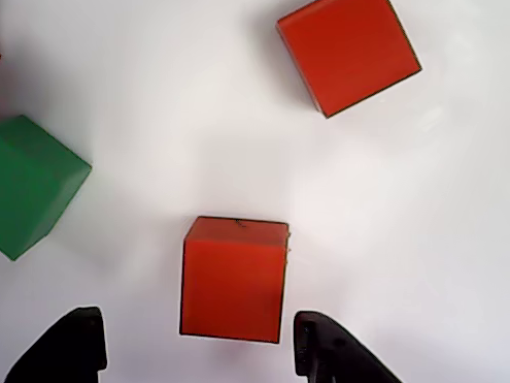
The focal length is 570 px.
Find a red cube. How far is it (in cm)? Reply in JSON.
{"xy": [234, 261], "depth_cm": 11.4}
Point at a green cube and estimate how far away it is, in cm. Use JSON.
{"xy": [19, 177], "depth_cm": 11.0}
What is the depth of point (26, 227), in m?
0.112
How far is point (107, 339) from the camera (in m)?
0.135
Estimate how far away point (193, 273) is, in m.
0.115
